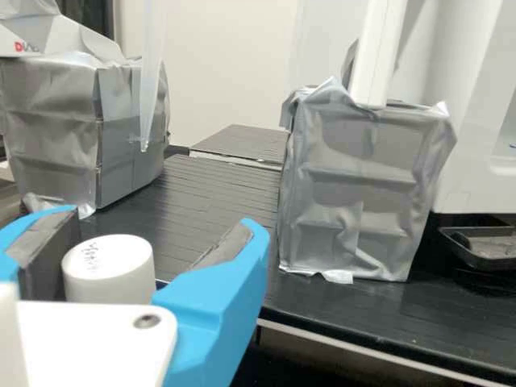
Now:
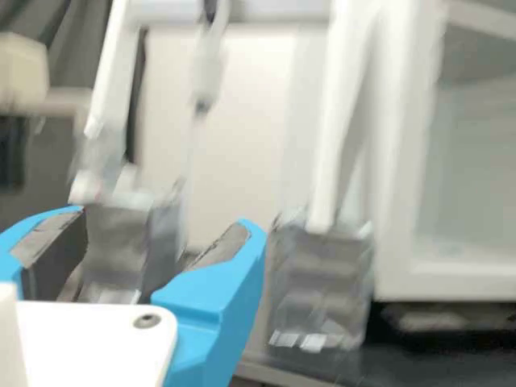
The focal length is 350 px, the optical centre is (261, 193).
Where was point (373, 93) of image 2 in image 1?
out of view
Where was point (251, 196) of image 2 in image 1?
[251, 88]
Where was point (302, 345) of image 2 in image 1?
[327, 273]
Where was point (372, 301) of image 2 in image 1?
[431, 214]
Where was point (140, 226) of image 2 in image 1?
[85, 100]
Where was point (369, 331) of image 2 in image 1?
[418, 253]
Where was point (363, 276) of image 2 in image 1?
[431, 178]
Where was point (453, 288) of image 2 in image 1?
out of view
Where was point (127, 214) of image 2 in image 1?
[63, 80]
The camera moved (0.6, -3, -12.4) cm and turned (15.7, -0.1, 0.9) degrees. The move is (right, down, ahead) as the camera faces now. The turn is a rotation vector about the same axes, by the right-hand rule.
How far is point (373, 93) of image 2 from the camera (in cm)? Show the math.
Match in image 1: out of view, so can't triangulate
Depth by eye: about 38.0 cm
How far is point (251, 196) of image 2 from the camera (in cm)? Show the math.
Match in image 1: (251, 88)
Lens distortion: small
Without the rotation = (251, 88) rotated by (-15.7, 0.1, -0.9) degrees = (251, 187)
Shift in y = 187 - 196 = -9 px, too small to triangulate
Depth by eye: about 130.3 cm
